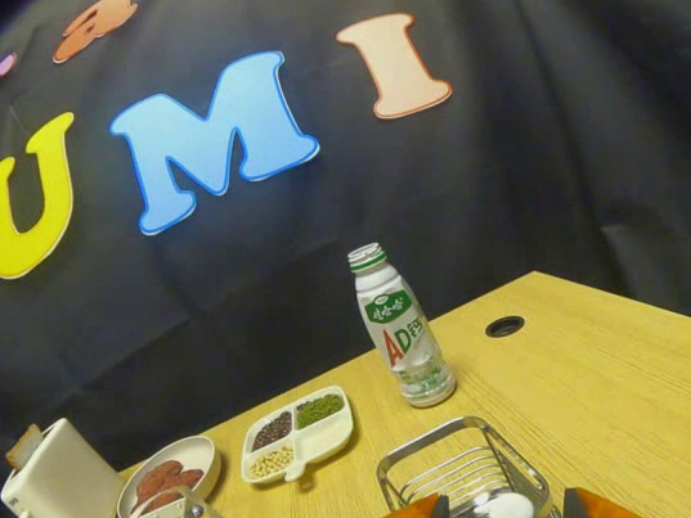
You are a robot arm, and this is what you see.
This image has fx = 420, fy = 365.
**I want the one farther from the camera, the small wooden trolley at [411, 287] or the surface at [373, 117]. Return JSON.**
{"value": null}

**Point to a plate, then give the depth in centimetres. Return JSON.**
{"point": [198, 455], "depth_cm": 53.1}

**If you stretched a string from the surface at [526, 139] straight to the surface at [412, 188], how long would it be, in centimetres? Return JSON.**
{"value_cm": 27.4}

